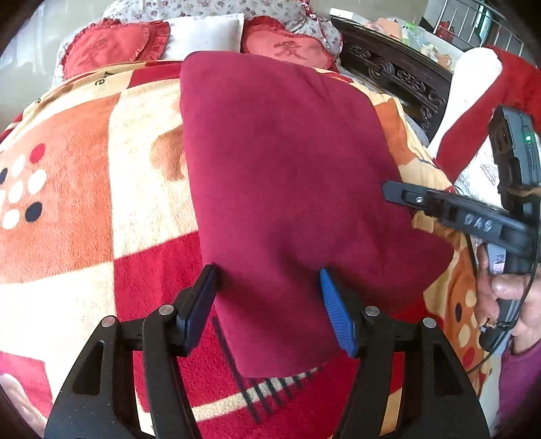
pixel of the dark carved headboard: (399,74)
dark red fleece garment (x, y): (287,176)
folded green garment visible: NO
